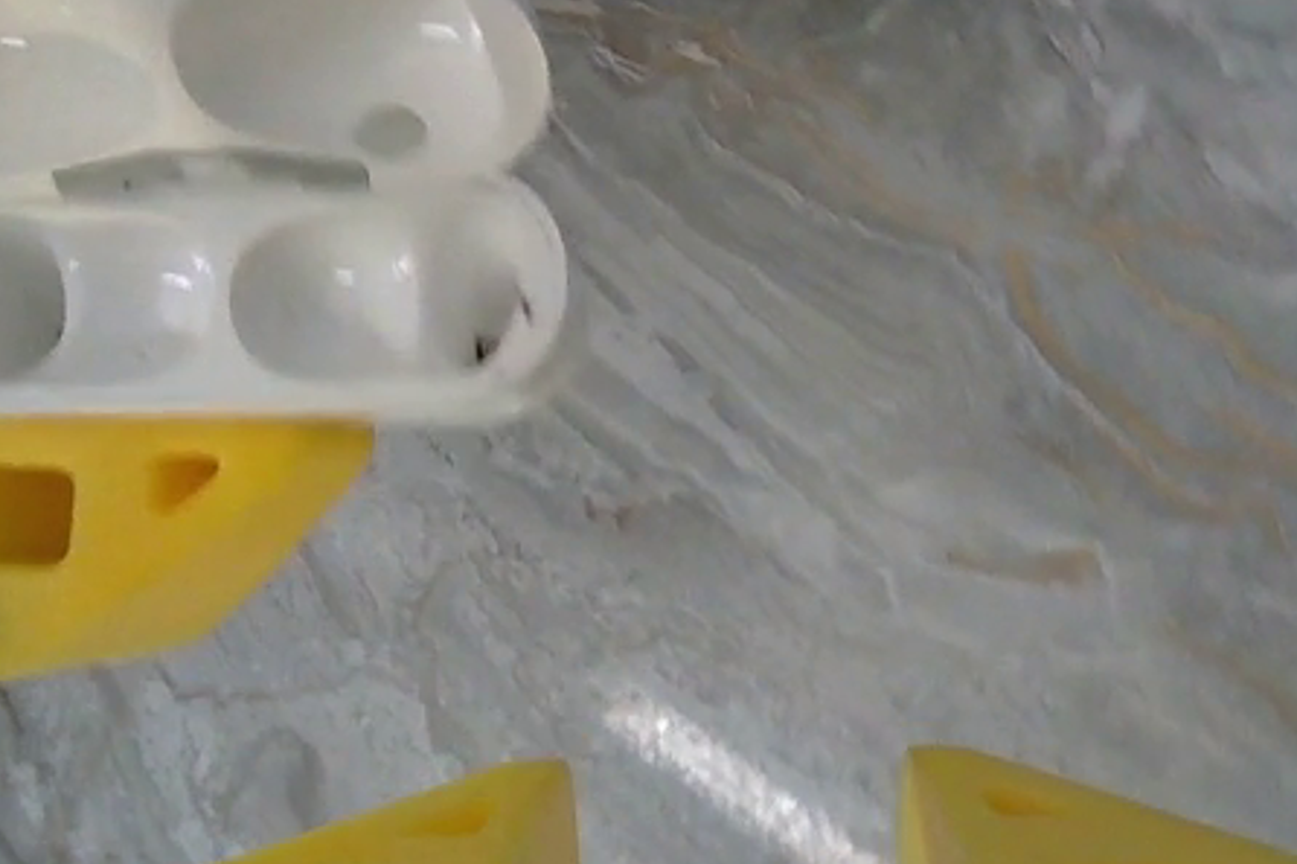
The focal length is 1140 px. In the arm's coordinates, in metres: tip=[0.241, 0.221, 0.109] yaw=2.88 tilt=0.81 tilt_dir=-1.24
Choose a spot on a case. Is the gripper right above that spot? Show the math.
Case: pixel (225, 292)
Where the gripper would land: (1052, 710)
Error right in the image ≈ -0.028 m
Error up in the image ≈ 0.041 m
Image right, in the arm's axes = (cos(yaw), sin(yaw)) = (cos(2.88), sin(2.88)) = (-0.966, 0.259)
Image up, in the arm's axes = (-sin(yaw), cos(yaw)) = (-0.259, -0.966)
Move = error right × image right + error up × image up = -0.028 × (-0.966, 0.259) + 0.041 × (-0.259, -0.966) = (0.016, -0.047) m
Target = tip + move = (0.241, 0.221) + (0.016, -0.047) = (0.257, 0.174) m
Distance to move = √(0.016² + (-0.047)²) = 0.050 m
Lined up (within 0.02 m)? 0.050 ≥ 0.02, so no
